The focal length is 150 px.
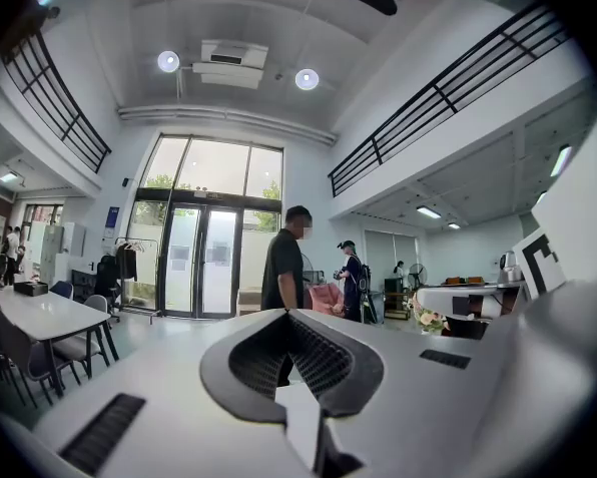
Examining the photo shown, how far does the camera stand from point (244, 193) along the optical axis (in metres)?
3.368

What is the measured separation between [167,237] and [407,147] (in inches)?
184.02

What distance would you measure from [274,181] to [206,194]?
67.61 inches

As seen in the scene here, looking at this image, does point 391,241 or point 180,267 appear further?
point 391,241

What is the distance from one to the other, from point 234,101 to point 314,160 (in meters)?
2.867

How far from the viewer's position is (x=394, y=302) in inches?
149.99

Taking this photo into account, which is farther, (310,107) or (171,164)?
(310,107)

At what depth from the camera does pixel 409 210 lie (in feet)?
12.185

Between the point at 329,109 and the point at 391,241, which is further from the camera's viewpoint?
the point at 391,241

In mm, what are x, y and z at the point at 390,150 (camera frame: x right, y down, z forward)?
(1703, -1600, 2307)

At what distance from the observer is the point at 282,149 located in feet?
12.888

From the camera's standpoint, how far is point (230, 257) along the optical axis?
3.068 metres

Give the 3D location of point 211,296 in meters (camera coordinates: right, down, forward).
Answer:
(-1.797, 1.215, 2.782)

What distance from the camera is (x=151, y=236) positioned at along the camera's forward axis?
2415mm

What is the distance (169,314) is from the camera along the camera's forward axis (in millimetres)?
2336

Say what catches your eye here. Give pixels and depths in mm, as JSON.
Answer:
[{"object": "person", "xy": [284, 270], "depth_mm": 984}]

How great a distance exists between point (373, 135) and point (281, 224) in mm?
2772

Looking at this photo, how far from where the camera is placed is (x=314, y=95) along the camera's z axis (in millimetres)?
3242
